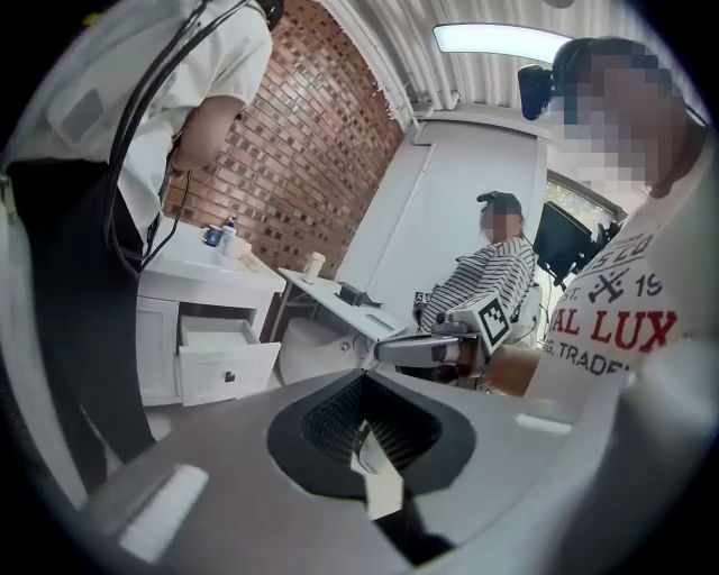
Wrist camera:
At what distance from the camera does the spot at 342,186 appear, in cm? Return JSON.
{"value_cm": 144.7}
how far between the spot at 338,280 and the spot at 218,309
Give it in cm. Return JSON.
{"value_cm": 130.8}
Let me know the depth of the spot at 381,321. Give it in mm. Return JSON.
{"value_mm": 992}
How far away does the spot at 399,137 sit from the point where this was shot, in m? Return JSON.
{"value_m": 1.745}
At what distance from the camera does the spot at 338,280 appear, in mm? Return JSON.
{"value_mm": 1785}
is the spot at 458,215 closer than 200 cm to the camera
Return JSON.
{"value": true}
